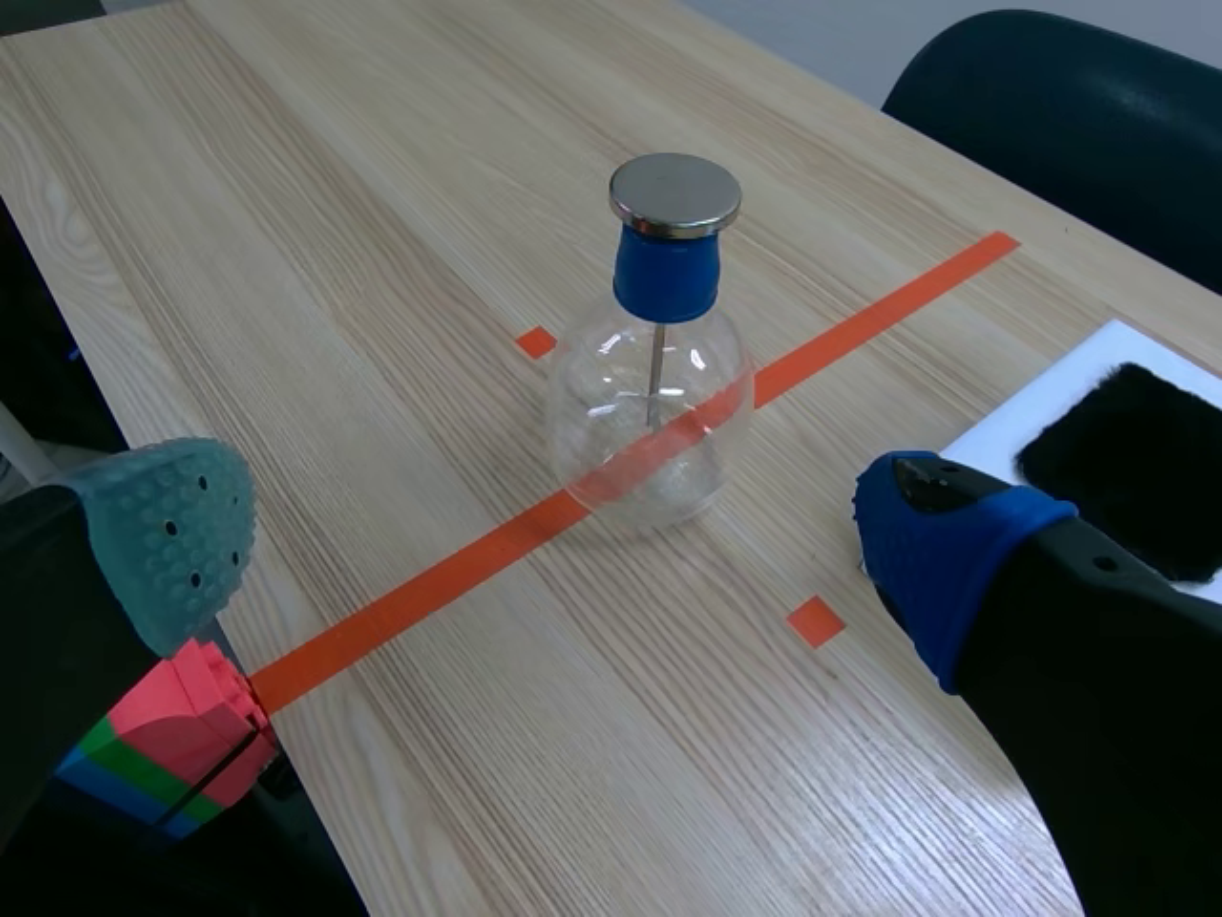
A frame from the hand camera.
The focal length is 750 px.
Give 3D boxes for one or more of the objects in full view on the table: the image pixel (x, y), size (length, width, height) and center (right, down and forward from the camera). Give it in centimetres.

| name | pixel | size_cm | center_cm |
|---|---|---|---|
| clear glass bottle | [652, 388] | [7.5, 6.8, 15.7] | [1.7, -3.3, 31.2] |

